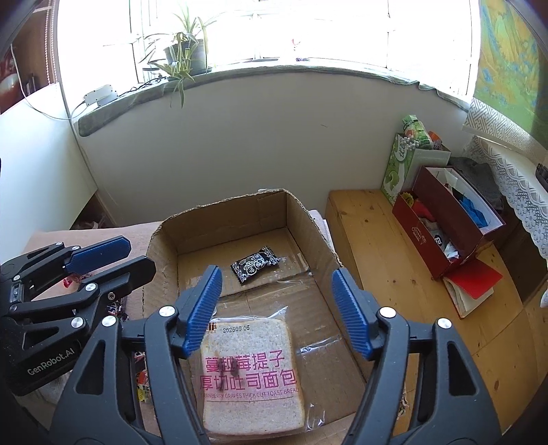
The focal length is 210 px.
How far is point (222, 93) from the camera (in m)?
0.503
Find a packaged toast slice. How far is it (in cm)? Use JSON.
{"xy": [251, 373], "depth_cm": 12.1}
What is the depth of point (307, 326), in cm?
18.6
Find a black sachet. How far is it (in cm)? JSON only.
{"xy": [255, 263], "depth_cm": 22.9}
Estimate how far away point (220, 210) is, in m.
0.244
